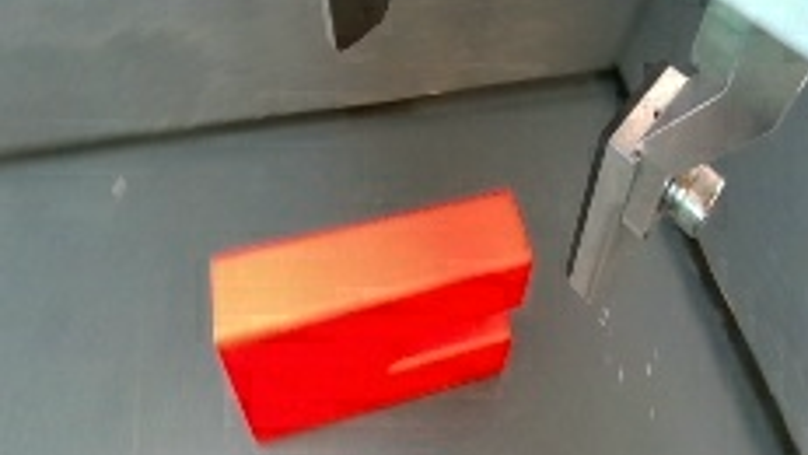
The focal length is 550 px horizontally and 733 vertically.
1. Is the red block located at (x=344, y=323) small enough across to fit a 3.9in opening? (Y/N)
Y
